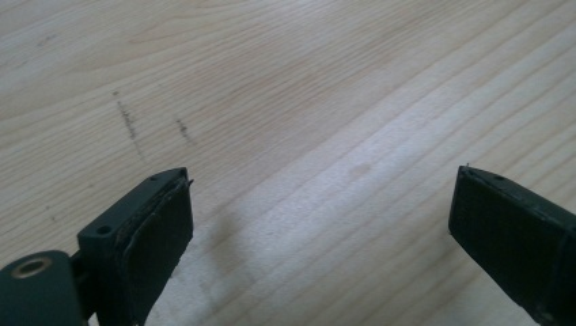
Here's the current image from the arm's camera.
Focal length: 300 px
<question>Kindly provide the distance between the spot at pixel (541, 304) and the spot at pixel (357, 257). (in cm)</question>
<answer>I get 5.4 cm.</answer>
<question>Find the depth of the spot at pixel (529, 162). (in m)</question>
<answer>0.118 m or so.</answer>
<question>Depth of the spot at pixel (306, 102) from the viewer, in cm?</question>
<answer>Roughly 13.5 cm.</answer>
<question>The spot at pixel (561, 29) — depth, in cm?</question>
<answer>That's 14.0 cm.</answer>
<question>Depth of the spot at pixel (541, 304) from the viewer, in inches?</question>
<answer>The depth is 2.6 in.</answer>
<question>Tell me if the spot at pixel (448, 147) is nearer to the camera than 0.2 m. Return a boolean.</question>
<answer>true</answer>
